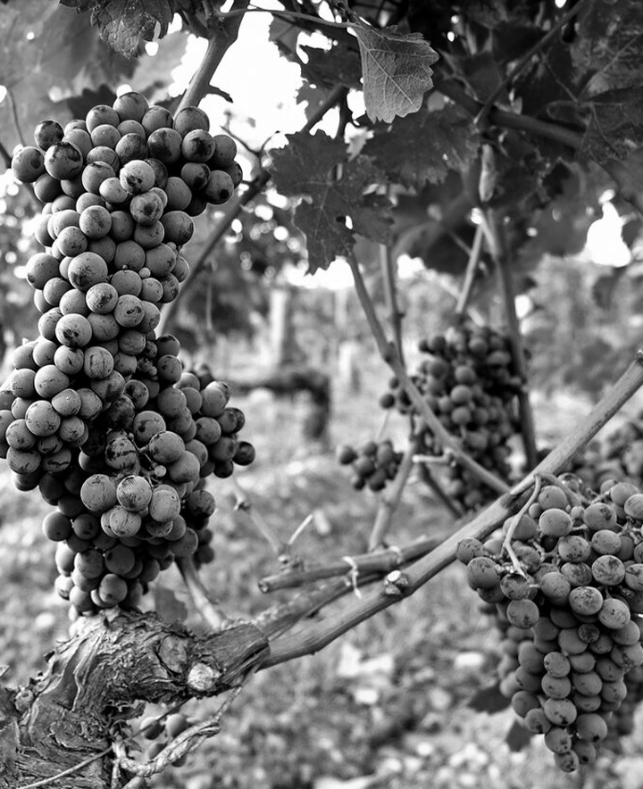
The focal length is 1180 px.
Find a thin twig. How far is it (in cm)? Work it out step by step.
Pixel: (513, 328)
Opposite edges: (489, 209), (534, 466)
Span in pixels = √((534 − 489)² + (466 − 209)²) = 261 px
Physical span ≈ 18.2 cm
Distance = focal length × physical span / span in pixels = 1180 × 18.2 / 261 = 82.3 cm
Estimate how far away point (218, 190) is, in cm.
55.7
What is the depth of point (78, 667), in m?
0.574
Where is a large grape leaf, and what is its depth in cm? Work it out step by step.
Pixel: (329, 195)
Opposite edges: (296, 135), (351, 254)
Span in pixels = √((351 − 296)² + (254 − 135)²) = 131 px
Physical span ≈ 7.4 cm
Distance = focal length × physical span / span in pixels = 1180 × 7.4 / 131 = 66.7 cm
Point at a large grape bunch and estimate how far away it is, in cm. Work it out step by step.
Pixel: (467, 402)
Opposite edges: (458, 326), (478, 506)
Span in pixels = √((478 − 458)² + (506 − 326)²) = 181 px
Physical span ≈ 12.3 cm
Distance = focal length × physical span / span in pixels = 1180 × 12.3 / 181 = 80.2 cm
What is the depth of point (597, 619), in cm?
57.7
